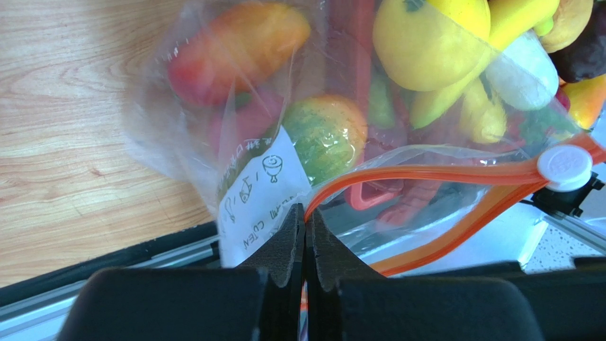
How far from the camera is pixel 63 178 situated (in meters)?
0.252

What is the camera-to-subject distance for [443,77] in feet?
0.712

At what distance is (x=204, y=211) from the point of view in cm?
33.0

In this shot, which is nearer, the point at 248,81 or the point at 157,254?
the point at 248,81

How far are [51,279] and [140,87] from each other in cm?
20.8

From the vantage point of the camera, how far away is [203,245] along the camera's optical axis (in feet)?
1.170

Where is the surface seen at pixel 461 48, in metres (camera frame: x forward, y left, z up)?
(0.204, -0.103, 0.084)

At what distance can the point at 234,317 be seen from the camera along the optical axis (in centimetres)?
3.0

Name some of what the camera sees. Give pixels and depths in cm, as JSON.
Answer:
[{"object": "zip-top bag", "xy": [213, 106], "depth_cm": 25.7}]

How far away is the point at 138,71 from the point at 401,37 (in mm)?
200

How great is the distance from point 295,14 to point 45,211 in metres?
0.262

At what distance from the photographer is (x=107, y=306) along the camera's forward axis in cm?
3.0

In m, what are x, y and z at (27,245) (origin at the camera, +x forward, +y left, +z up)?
(0.263, 0.243, -0.062)

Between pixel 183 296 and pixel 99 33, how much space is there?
0.258 m

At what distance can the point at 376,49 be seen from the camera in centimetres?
22.3

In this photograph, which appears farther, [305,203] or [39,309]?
[39,309]

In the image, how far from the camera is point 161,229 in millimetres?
316

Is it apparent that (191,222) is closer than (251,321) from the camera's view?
No
